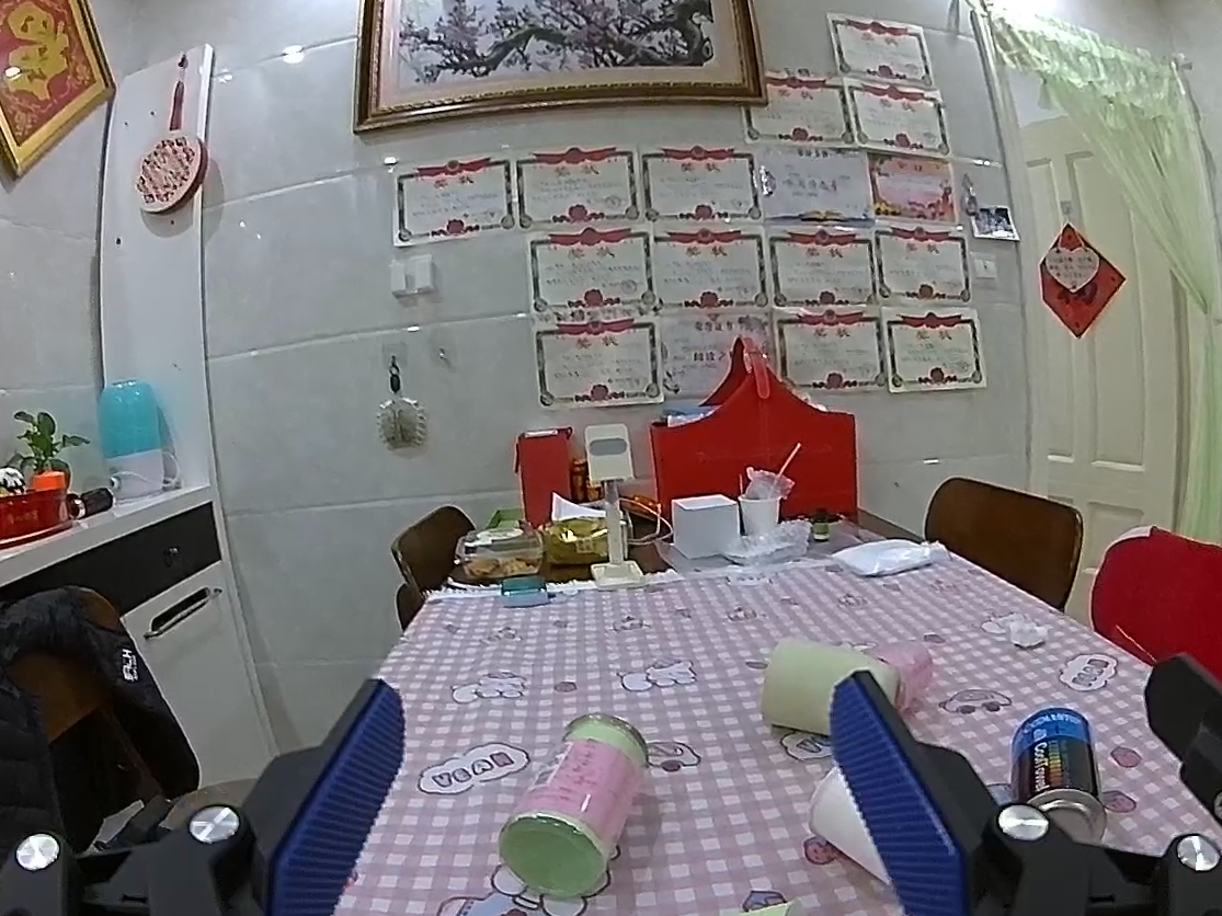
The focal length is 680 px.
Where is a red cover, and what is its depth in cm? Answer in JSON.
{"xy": [757, 421], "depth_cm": 130.2}
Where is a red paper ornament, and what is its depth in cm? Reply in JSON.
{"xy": [1080, 282], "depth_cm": 197.0}
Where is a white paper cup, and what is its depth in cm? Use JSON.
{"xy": [757, 510], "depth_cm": 113.8}
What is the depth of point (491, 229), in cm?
141.8
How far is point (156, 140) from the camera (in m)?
1.262
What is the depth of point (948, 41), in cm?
135.0
